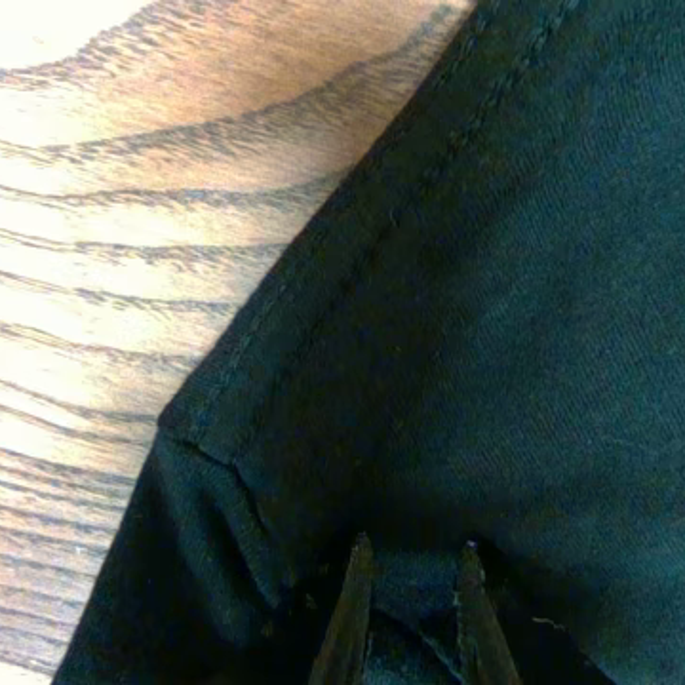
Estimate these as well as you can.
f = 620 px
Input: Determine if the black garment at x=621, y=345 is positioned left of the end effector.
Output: no
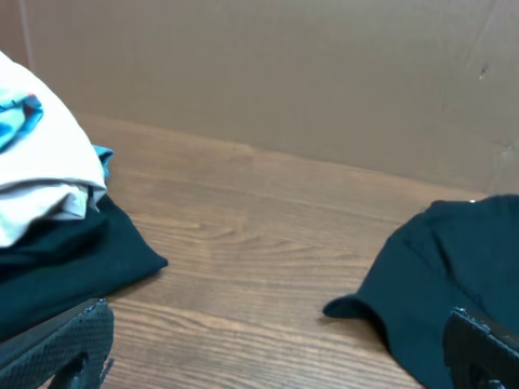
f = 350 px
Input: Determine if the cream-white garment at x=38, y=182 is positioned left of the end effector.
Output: yes
